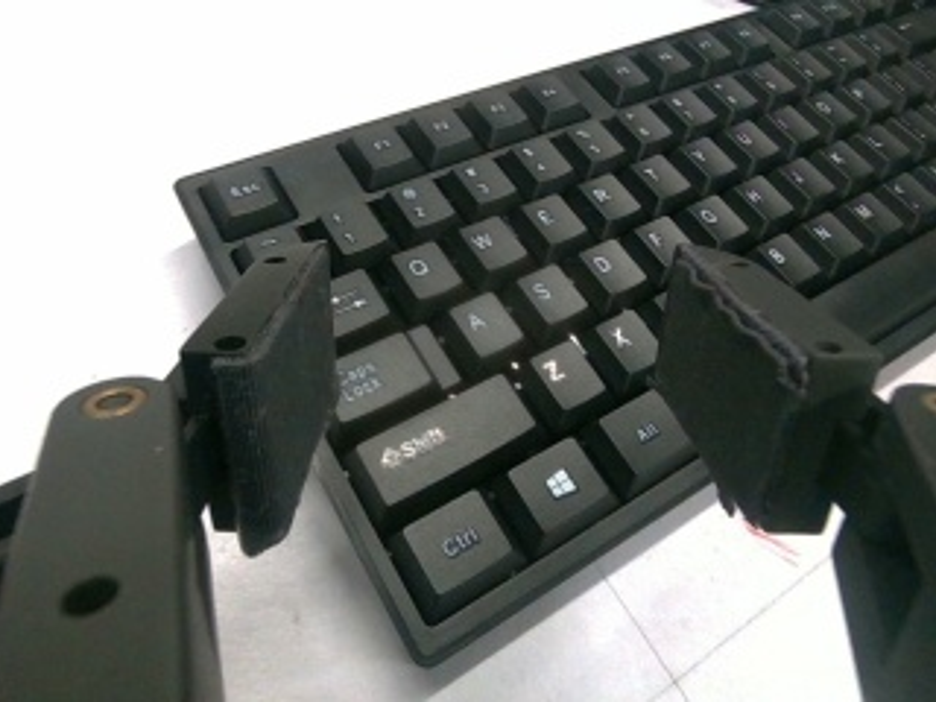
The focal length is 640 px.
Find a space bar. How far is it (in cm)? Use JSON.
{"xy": [887, 293], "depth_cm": 16.8}
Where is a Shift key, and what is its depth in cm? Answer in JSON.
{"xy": [431, 457], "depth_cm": 12.7}
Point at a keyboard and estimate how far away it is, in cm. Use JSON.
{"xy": [832, 138], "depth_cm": 20.0}
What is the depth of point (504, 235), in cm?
15.7
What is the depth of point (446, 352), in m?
0.144
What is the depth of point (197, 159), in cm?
18.5
